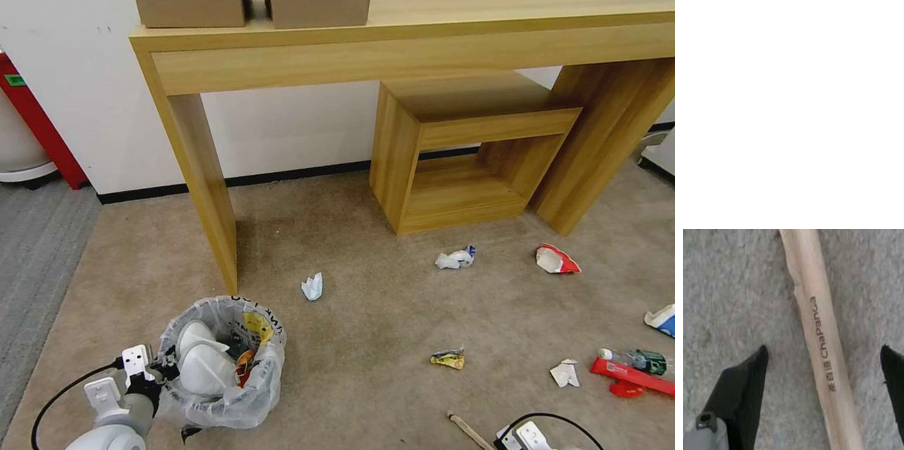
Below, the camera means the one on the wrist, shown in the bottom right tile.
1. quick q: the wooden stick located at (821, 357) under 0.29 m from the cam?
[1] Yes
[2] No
1
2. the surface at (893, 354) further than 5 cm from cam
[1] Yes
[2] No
1
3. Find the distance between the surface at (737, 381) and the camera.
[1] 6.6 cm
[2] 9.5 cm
2
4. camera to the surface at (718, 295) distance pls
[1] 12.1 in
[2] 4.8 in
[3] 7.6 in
2
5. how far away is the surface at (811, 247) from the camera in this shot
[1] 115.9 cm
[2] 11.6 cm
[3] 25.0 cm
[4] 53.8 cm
2
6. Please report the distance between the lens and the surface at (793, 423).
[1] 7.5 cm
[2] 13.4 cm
2
